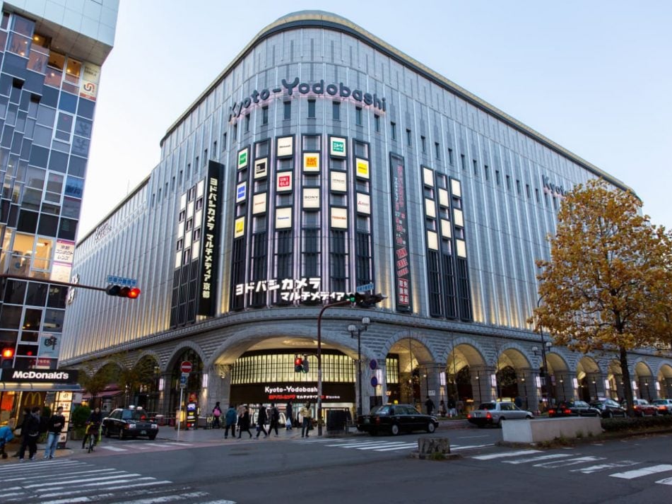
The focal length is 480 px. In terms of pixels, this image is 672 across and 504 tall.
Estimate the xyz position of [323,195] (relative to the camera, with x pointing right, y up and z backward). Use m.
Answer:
(-1.02, 4.80, -40.59)

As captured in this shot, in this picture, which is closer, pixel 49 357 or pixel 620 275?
pixel 620 275

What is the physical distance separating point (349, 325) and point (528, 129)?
149 ft

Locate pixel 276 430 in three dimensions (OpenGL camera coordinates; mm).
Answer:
(-3586, -10753, -28863)

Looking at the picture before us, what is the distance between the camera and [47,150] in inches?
1399

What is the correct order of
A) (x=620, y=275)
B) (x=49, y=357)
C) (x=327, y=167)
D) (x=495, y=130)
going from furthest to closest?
1. (x=495, y=130)
2. (x=327, y=167)
3. (x=49, y=357)
4. (x=620, y=275)

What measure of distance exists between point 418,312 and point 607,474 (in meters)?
30.2

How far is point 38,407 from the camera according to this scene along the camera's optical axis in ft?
72.3

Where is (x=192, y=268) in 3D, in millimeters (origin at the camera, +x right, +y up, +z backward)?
(-14327, -1691, -47729)

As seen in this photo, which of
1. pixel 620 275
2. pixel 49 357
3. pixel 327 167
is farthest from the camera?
pixel 327 167

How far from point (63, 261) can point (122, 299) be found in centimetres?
3228

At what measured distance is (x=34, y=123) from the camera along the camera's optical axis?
3530cm

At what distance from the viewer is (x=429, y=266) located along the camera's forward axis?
45.2 metres

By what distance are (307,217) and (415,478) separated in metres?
29.9

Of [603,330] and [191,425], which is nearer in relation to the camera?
[603,330]

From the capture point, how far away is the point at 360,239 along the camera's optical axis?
133 ft

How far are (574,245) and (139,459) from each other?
2328cm

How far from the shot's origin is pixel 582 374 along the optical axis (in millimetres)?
65915

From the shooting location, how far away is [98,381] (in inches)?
2132

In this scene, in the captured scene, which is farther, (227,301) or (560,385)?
(560,385)

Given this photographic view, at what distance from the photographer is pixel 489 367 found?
152 ft

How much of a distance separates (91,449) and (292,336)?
1848 cm

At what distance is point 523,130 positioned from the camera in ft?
215
